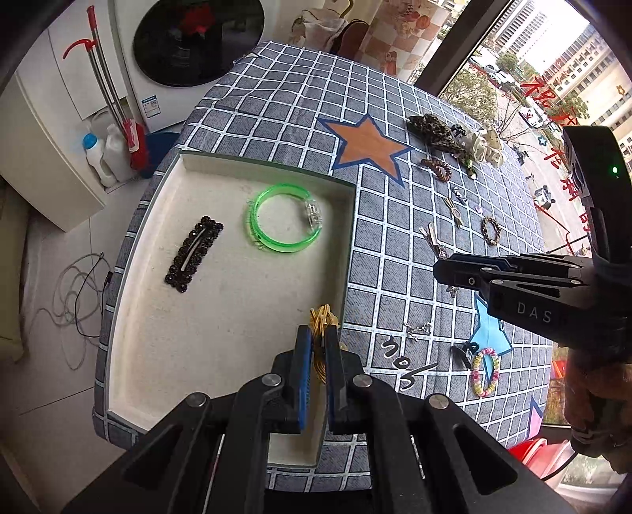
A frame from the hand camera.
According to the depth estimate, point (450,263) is 6.4in from the camera.
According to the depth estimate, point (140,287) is 8.1in from the camera.
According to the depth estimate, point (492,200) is 14.9in from the camera.
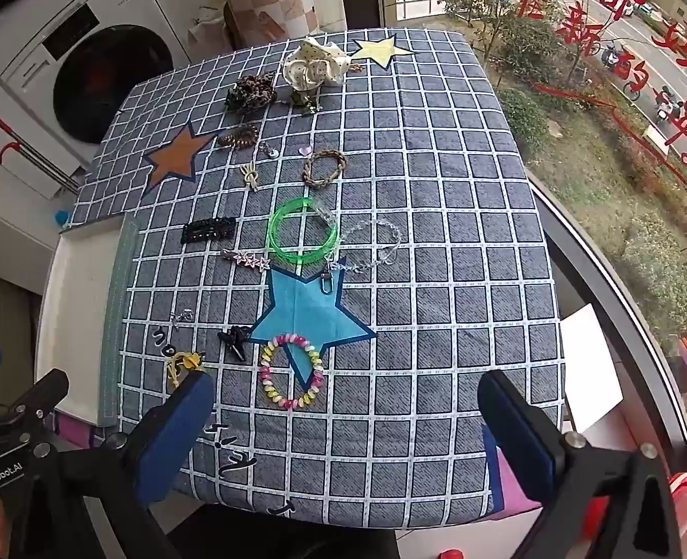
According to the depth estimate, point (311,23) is 25.1in from the camera.
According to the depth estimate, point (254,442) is 11.0in from the camera.
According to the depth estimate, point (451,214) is 13.0in from the camera.
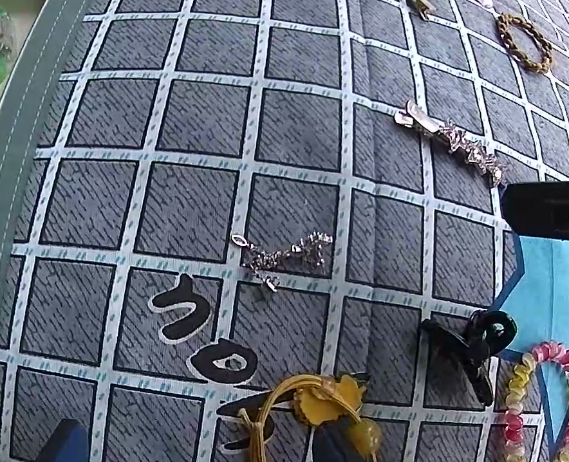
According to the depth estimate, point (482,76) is 7.9in from the camera.
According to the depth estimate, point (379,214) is 6.3in from the camera.
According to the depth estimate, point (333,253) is 5.9in from the camera.
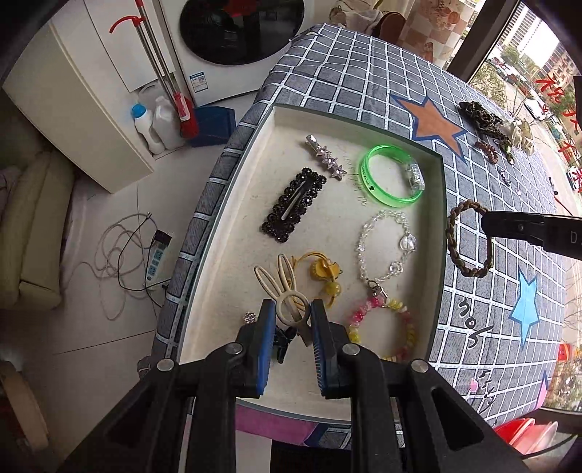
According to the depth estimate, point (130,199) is 32.1in from the camera.
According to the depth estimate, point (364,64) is 11.7in from the camera.
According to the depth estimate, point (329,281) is 7.9in from the camera.
